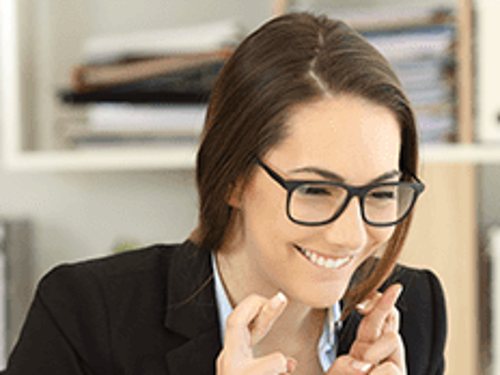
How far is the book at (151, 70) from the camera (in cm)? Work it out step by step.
Endpoints: (70, 79), (230, 54)
Actual size: about 34.0 cm
Size in the image = sqrt((230 - 70)^2 + (79 - 54)^2) = 162 px
Focal length: about 2370 px
Depth = focal length * actual size / size in the image = 2370 * 34.0 / 162 = 497.4 cm
